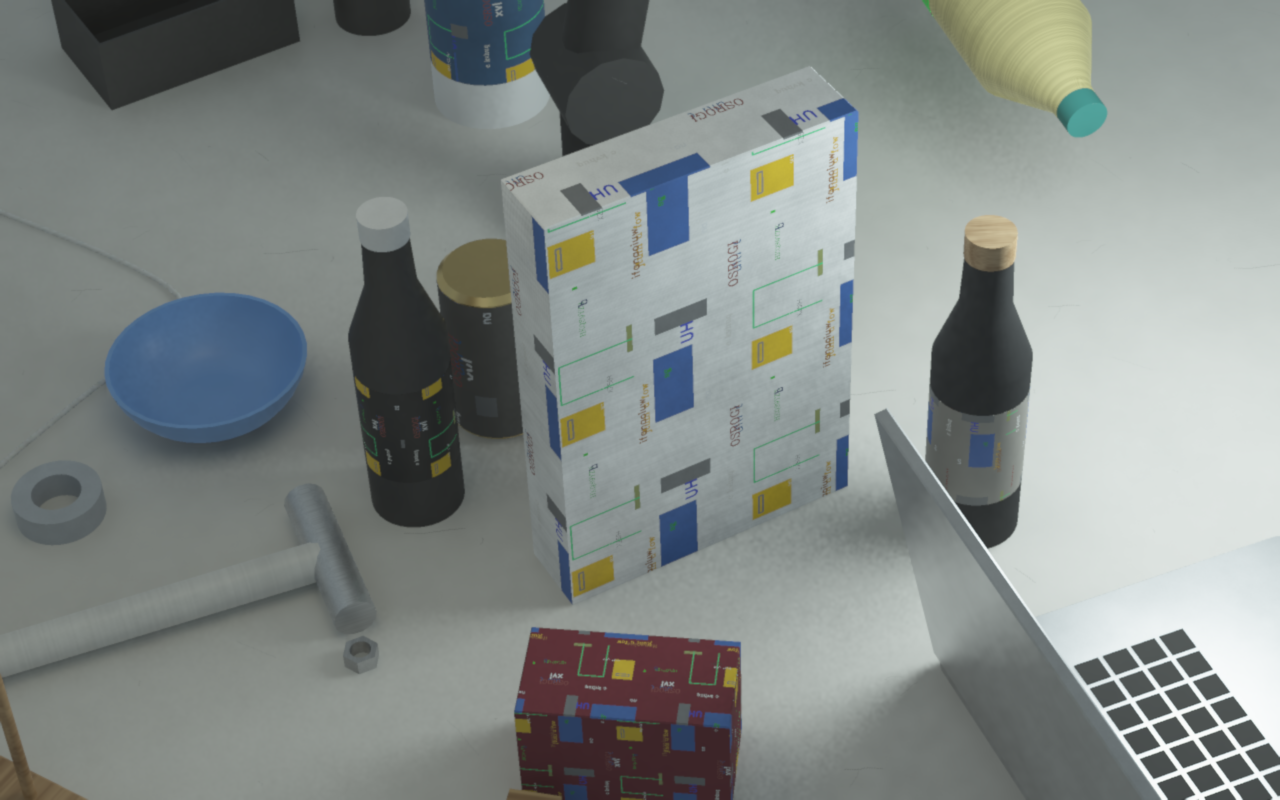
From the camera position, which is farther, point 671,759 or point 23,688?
point 23,688

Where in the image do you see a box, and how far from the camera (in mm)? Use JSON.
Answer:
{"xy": [684, 328], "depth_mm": 1502}

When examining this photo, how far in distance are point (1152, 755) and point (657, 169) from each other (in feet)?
1.427

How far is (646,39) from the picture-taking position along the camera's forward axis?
2.035 meters

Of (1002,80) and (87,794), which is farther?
(1002,80)

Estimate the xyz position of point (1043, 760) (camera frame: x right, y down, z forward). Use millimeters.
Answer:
(213, 190, 1384)

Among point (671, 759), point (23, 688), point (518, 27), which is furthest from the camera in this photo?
point (518, 27)

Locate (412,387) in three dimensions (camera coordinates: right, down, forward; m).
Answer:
(-0.137, -0.008, 1.576)

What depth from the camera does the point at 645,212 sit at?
1.430 metres

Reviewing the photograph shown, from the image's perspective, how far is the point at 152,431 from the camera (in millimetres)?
1689

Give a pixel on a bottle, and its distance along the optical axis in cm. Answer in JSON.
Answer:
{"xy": [982, 386], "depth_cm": 153.1}

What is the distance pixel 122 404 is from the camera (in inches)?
66.45

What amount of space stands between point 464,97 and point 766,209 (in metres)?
0.520

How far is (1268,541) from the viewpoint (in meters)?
1.606

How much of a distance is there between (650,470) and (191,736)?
31.2cm

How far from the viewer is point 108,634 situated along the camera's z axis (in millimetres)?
1575

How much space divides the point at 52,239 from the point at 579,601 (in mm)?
531

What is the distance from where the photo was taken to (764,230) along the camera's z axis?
148.7cm

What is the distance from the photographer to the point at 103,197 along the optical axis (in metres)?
1.913
